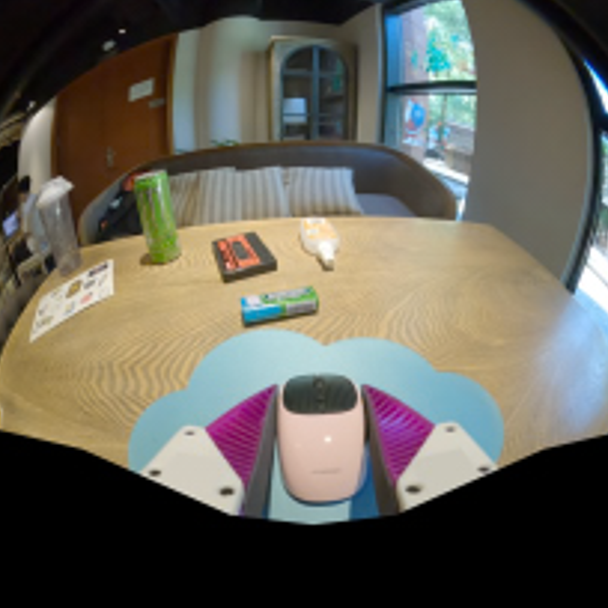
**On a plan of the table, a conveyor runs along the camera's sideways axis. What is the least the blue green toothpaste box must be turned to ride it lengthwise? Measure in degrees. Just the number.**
15

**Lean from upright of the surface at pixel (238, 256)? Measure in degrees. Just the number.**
89

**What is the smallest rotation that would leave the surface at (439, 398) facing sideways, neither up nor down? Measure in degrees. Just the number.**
89

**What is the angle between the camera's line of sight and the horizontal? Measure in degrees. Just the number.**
39

